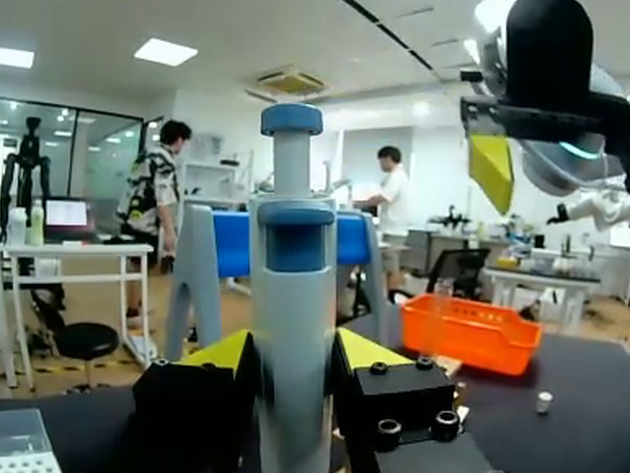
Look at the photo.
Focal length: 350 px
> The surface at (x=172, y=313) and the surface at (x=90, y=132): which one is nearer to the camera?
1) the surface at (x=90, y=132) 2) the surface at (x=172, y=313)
2
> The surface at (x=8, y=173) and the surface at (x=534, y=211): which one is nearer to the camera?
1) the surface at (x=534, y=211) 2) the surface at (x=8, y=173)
2
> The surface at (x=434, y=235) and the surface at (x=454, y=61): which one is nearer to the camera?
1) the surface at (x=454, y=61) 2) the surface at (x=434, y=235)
1
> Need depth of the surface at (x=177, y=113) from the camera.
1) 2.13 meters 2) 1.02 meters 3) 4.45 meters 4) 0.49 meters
3
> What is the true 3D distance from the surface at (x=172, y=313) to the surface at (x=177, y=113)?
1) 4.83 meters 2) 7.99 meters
1
